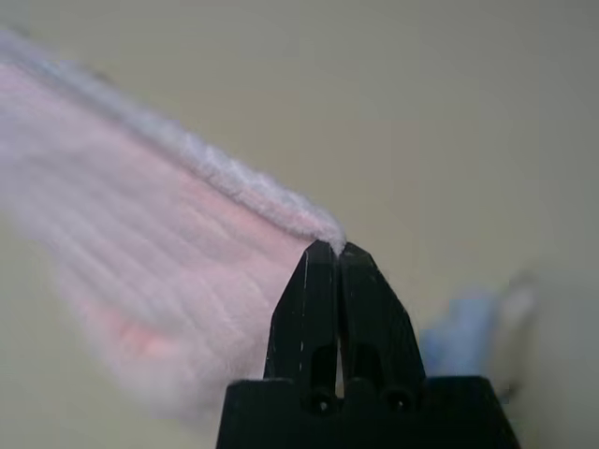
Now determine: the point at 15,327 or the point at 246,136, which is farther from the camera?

the point at 246,136

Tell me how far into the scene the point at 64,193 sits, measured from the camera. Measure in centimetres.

19.8 cm

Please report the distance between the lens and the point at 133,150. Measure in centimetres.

19.8 cm

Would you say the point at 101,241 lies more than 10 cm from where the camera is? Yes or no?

yes

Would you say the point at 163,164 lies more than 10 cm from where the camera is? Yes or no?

yes

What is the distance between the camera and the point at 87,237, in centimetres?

18.6 cm

